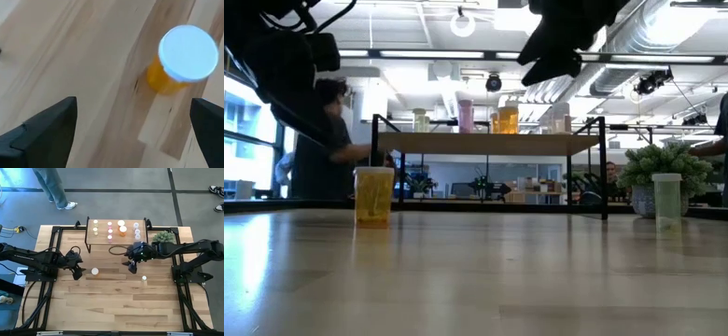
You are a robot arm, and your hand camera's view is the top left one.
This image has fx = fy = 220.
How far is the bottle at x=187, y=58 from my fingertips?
7.0 centimeters

